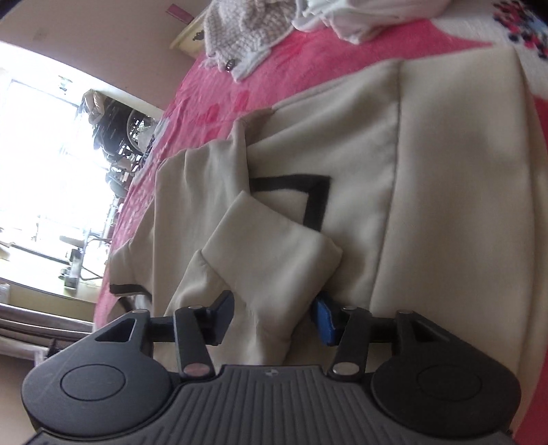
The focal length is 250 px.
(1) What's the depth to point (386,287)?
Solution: It's about 10.8 cm away.
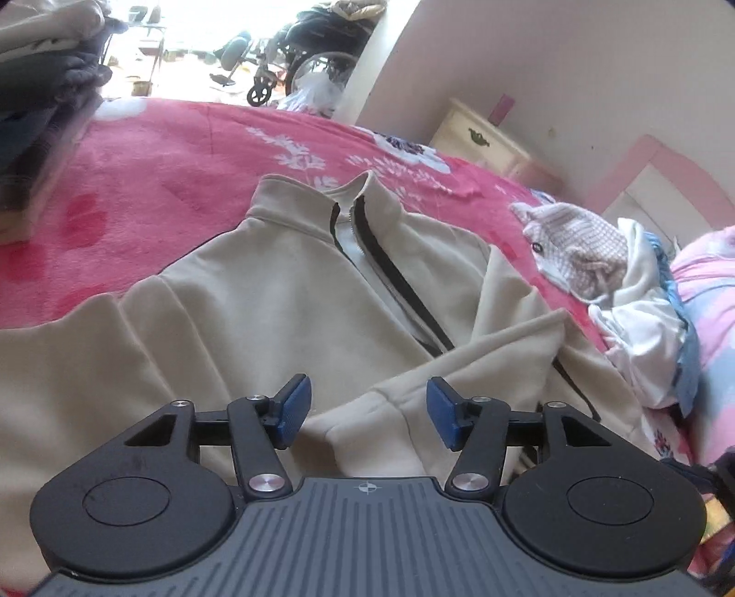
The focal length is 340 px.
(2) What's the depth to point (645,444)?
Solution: It's about 31.9 cm away.
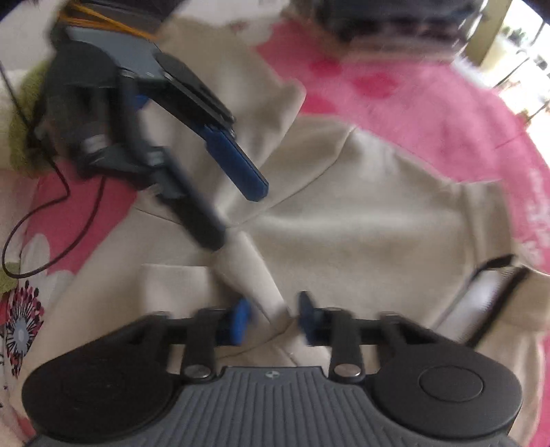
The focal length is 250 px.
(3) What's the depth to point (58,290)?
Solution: It's about 19.4 cm away.
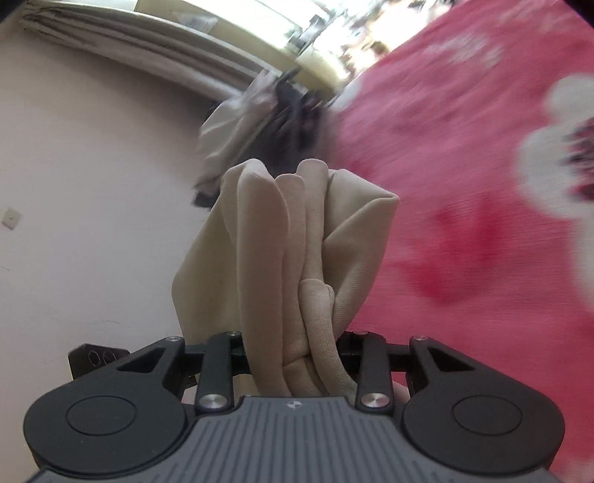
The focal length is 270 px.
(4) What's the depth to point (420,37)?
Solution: It's about 35.6 cm away.
